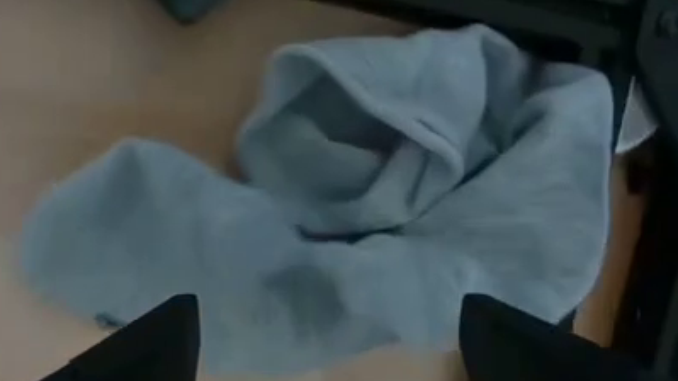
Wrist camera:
What is the distance between the camera and the point at (5, 80)?
It's 14.2 cm away.
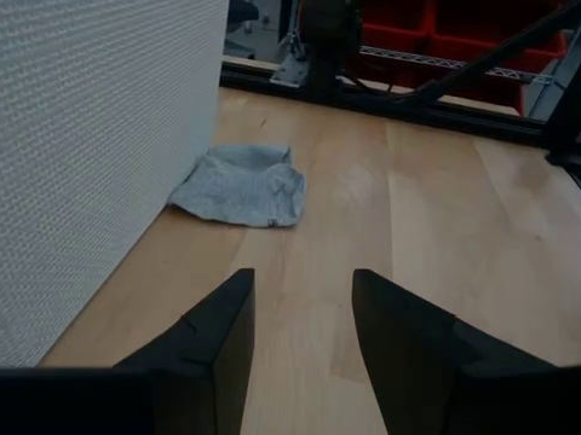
What is the distance between the camera and the point at (361, 411)?
It's 23.2 cm away.
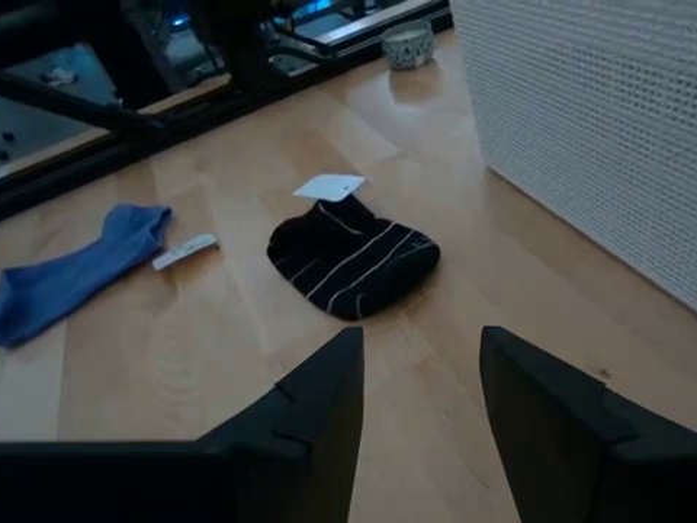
What is the distance between the camera and the point at (614, 404)?
It's 6.6 cm away.
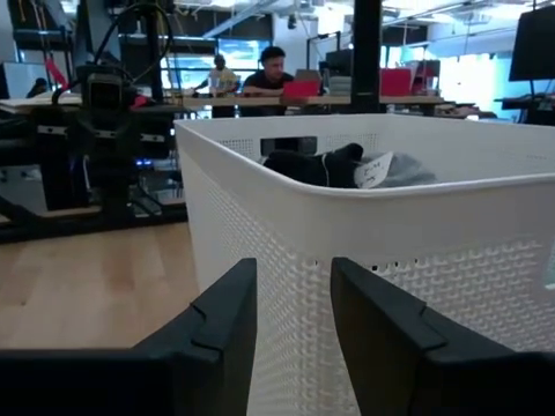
What is the distance between the camera and the point at (133, 102)?
It's 56.6 cm away.
